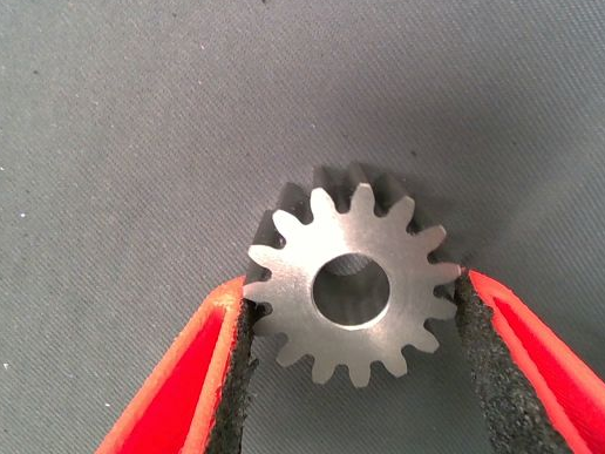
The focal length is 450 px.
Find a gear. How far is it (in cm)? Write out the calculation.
Position in the image: (339, 316)
Edge pixels: (258, 233), (432, 317)
Apparent span = sqrt((432 - 258)^2 + (317 - 233)^2) = 193 px
Actual span: about 3.7 cm
Distance = focal length * actual span / apparent span = 450 * 3.7 / 193 = 8.6 cm
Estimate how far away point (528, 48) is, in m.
0.102
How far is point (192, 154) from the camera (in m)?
0.107
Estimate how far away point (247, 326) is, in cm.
8.3
